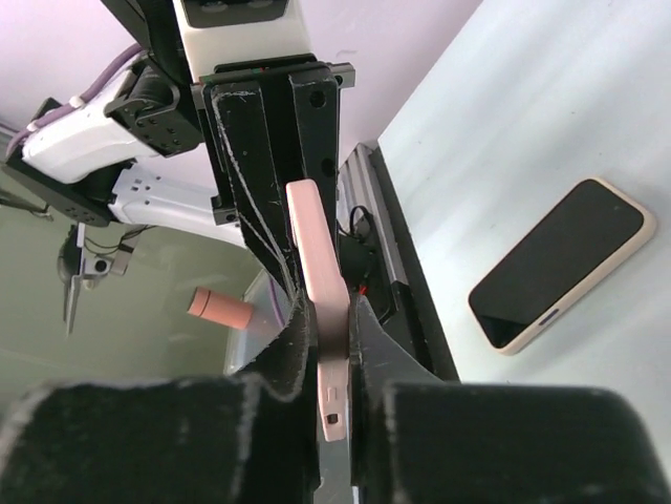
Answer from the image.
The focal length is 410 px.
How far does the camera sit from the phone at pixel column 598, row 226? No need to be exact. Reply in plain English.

From the viewpoint of this photo, the phone at pixel column 598, row 226 is 12in away.

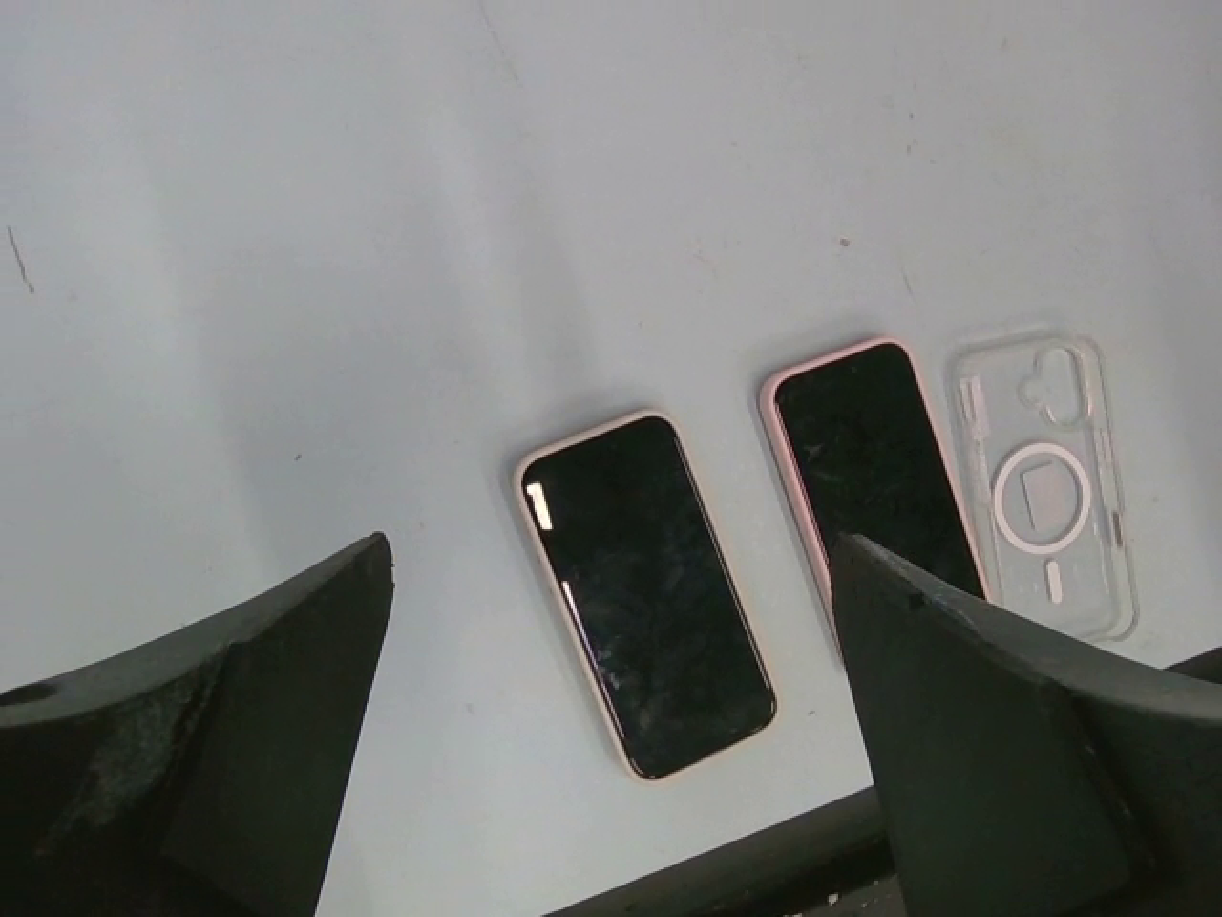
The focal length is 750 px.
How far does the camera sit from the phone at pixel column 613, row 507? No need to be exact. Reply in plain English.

From the viewpoint of this photo, the phone at pixel column 613, row 507 is 12in away.

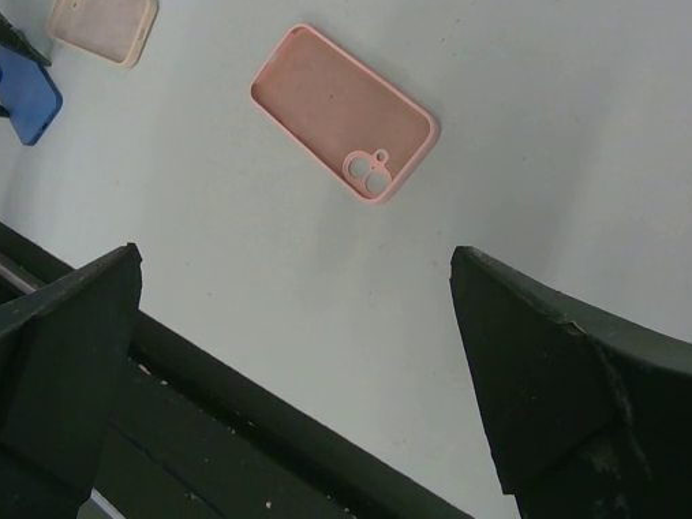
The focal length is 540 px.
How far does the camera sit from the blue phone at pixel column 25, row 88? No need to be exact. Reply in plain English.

From the viewpoint of this photo, the blue phone at pixel column 25, row 88 is 23in away.

